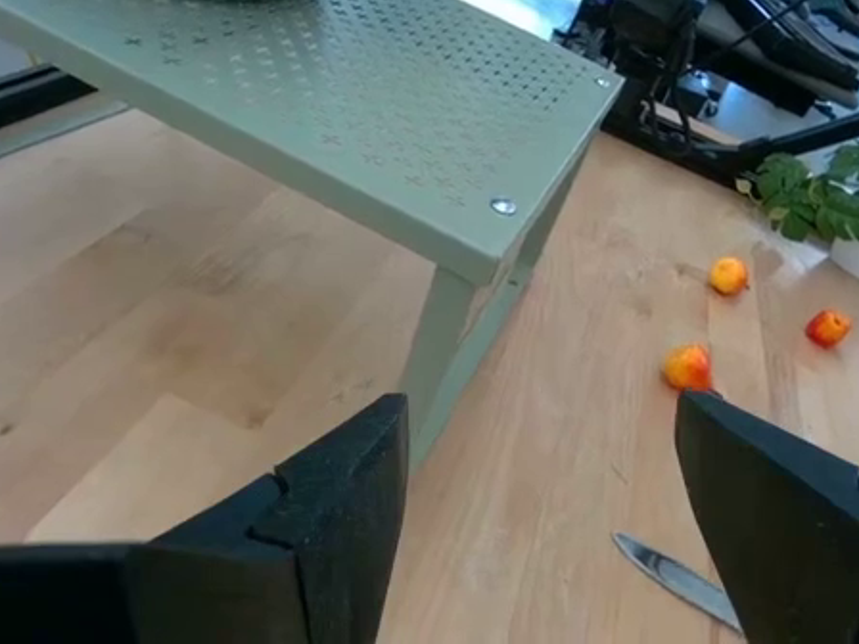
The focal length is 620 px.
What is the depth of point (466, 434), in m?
0.33
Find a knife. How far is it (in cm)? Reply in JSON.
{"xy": [658, 566], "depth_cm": 30.6}
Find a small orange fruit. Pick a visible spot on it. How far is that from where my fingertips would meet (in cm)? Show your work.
Where the fingertips would meet: at (539, 414), depth: about 11.0 cm
Small orange fruit: at (689, 365), depth: about 40.1 cm
Forward = object depth - fingertip depth = 40.1 - 11.0 = 29.1 cm
Right of the fingertips: about 12.4 cm
Down from the fingertips: about 1.9 cm
Distance = sqrt(forward^2 + right^2 + down^2) = sqrt(29.1^2 + 12.4^2 + 1.9^2) = 31.7 cm
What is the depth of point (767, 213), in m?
0.65
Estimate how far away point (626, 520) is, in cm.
32.1
